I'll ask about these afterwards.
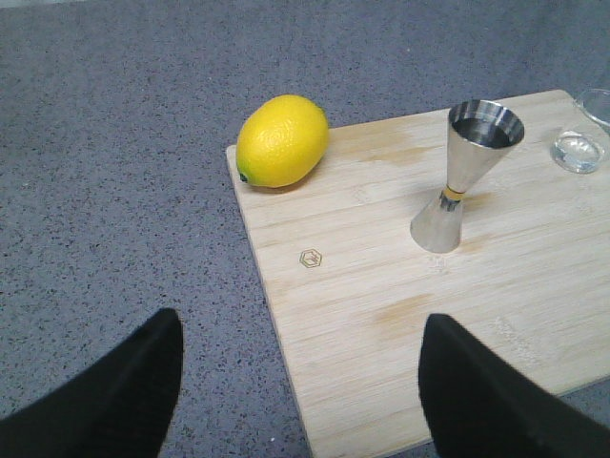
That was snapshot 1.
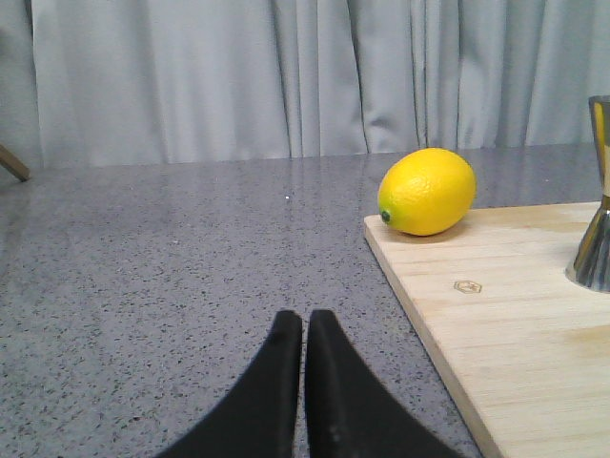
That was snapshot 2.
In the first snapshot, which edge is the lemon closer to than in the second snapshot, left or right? left
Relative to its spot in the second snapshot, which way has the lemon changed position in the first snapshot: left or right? left
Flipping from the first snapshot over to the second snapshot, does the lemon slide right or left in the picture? right
